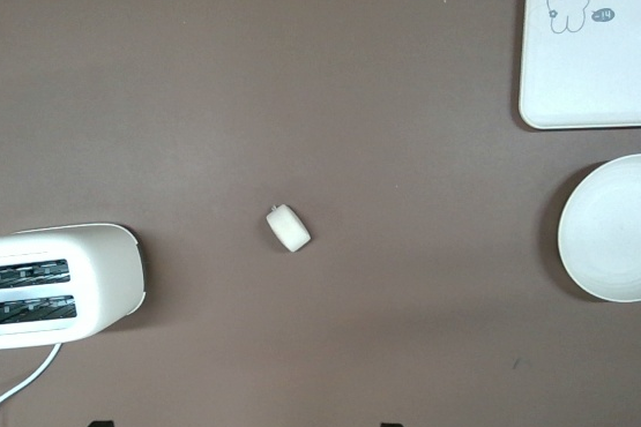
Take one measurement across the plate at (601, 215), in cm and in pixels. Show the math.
Actual span ≈ 17.8 cm
Opposite edges: (599, 167), (599, 297)
Span in pixels = 297 - 167 = 130 px
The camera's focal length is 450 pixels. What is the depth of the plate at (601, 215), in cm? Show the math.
Distance = focal length × actual span / span in pixels = 450 × 17.8 / 130 = 61.6 cm
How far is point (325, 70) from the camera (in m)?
0.597
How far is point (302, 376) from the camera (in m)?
0.670
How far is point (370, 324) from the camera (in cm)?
65.3
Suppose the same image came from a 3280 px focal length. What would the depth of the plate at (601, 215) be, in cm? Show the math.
Distance = focal length × actual span / span in pixels = 3280 × 17.8 / 130 = 449.1 cm
